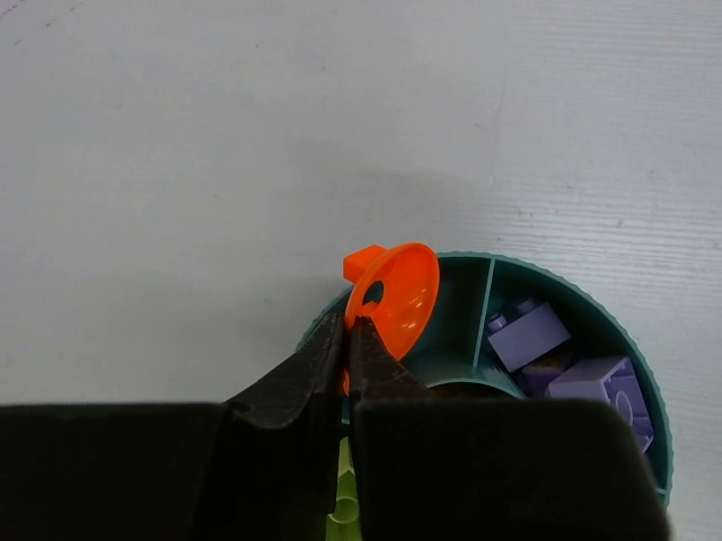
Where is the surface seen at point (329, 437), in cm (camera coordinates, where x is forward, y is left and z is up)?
(9.8, 0.8, -3.6)

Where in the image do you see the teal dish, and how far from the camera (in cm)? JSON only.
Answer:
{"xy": [589, 302], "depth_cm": 15.8}

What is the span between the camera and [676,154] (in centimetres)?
24.6

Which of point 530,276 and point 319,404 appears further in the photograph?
point 530,276

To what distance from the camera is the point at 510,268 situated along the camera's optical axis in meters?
0.17

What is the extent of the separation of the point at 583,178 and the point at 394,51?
13.8 centimetres

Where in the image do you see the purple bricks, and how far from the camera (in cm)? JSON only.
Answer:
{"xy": [530, 336], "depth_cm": 18.7}

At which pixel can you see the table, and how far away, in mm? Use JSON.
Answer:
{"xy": [227, 135], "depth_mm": 288}

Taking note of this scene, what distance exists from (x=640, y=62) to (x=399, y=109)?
0.14 metres

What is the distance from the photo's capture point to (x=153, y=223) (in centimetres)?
29.4

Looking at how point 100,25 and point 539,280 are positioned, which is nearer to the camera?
point 539,280

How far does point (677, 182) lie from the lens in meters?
0.24

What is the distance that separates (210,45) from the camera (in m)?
0.29

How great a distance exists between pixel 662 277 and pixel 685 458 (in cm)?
10.0

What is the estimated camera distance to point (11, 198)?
0.31 metres

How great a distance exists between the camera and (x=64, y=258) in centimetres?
30.4

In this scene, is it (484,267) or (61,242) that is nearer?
(484,267)

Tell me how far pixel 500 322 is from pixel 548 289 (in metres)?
0.03

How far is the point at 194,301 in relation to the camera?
0.29m

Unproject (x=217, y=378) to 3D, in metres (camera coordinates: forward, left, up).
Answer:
(0.284, 0.095, -0.065)
